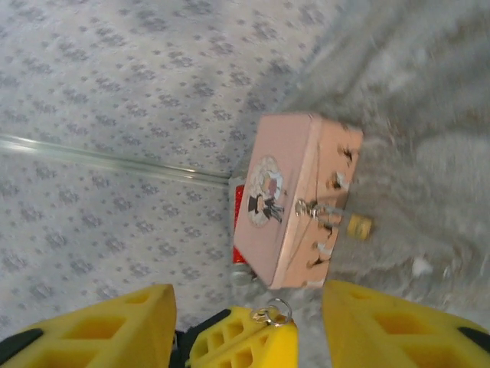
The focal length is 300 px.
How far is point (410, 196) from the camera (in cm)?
32.7
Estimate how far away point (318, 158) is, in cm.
38.7
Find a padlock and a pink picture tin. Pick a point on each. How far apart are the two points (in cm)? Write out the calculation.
Padlock: at (358, 225), depth ≈ 36.6 cm
Pink picture tin: at (295, 195), depth ≈ 38.7 cm
Gap across the image ≈ 8.3 cm
Depth gap = 38.7 − 36.6 = 2.1 cm
Distance = √(gap across the image² + depth gap²) = √(8.3² + 2.1²) = 8.6 cm
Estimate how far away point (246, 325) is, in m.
0.17
